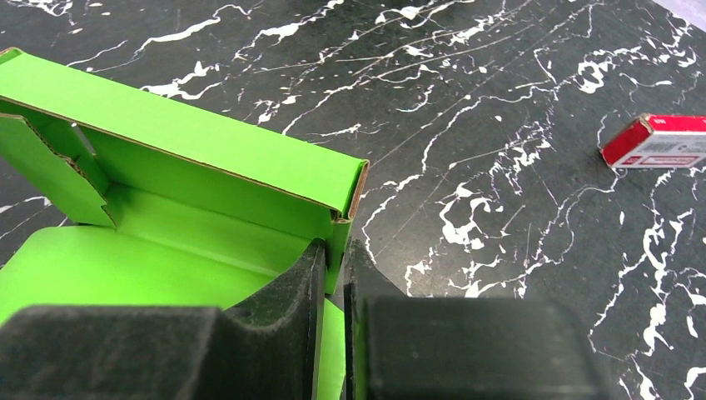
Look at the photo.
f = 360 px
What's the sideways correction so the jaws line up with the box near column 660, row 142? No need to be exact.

206 mm to the right

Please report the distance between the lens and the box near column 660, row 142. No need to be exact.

229 mm

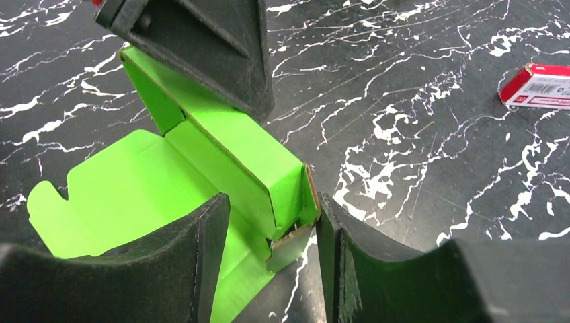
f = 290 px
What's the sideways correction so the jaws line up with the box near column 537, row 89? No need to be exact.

240 mm to the right

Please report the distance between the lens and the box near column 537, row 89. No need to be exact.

264 mm

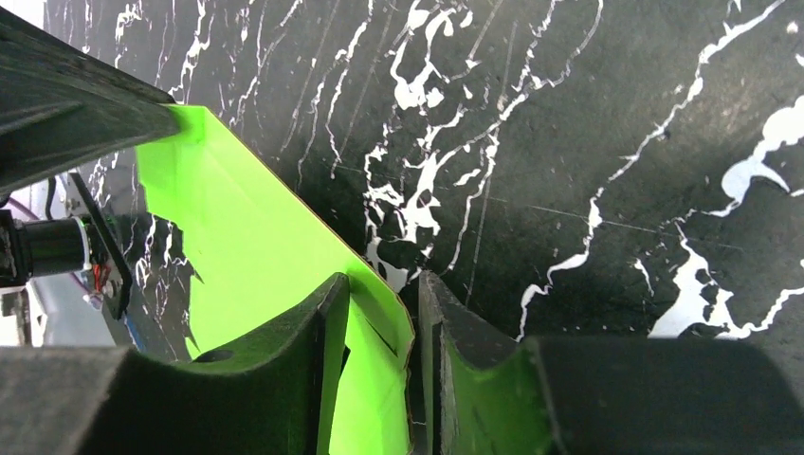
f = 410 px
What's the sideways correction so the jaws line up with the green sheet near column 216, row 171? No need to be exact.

83 mm to the left

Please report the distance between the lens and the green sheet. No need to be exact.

202 mm

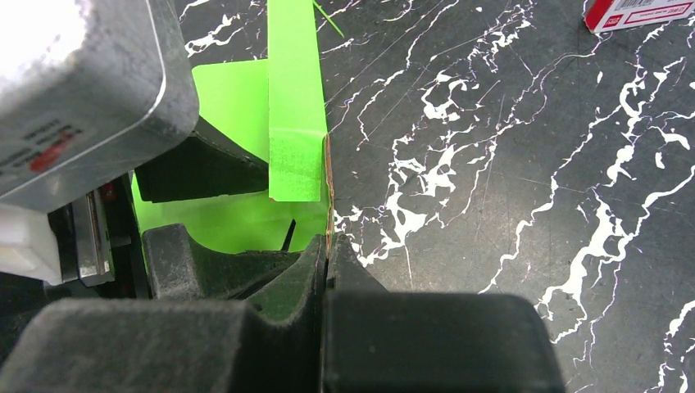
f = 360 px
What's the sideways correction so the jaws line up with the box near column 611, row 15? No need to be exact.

196 mm to the right

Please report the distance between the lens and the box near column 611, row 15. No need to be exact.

247 mm

